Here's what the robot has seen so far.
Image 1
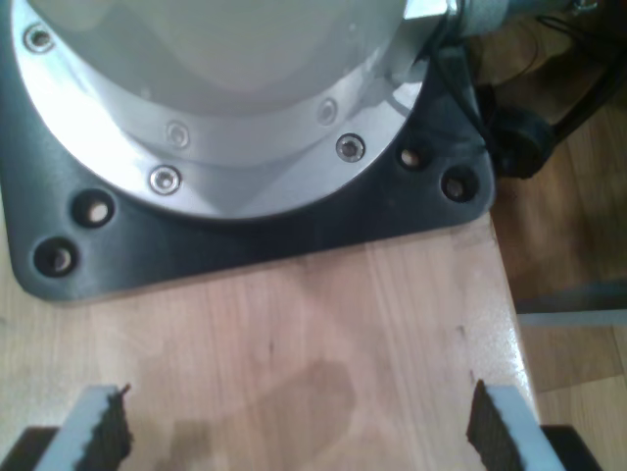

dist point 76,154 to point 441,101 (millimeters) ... 110
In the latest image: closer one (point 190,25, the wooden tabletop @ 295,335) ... point 190,25
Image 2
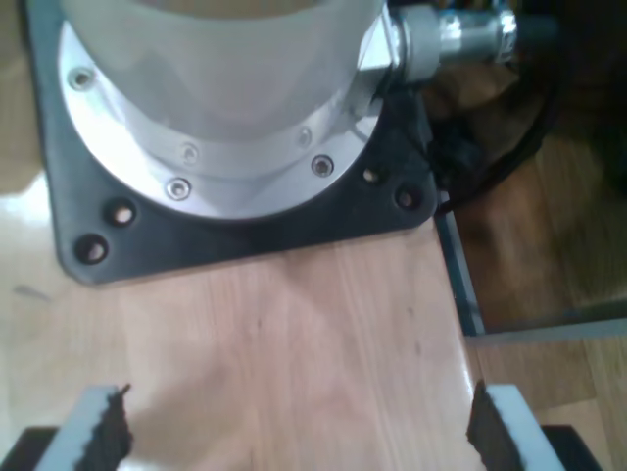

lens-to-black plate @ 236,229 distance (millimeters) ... 227
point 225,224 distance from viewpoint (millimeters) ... 227
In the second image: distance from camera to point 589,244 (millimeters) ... 1031
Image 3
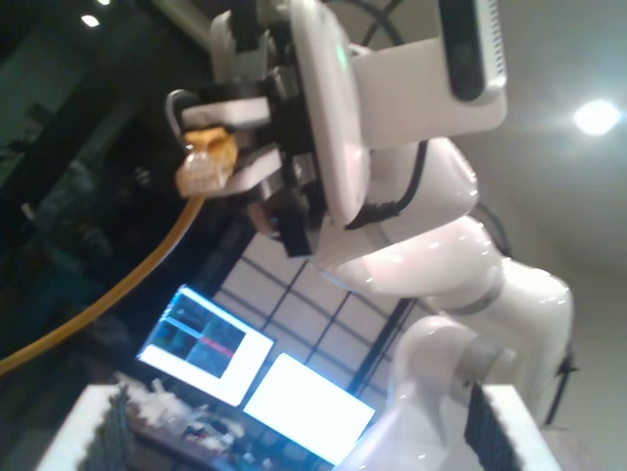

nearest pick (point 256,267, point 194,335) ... point 194,335
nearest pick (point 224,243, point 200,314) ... point 200,314
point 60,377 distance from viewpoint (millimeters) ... 2198
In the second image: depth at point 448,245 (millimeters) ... 960
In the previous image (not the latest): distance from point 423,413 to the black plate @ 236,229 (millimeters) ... 99
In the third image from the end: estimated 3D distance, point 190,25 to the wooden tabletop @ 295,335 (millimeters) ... 101
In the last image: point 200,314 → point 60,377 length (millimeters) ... 629
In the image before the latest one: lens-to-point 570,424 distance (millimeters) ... 960
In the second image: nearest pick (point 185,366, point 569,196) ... point 185,366
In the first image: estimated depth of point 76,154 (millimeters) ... 165
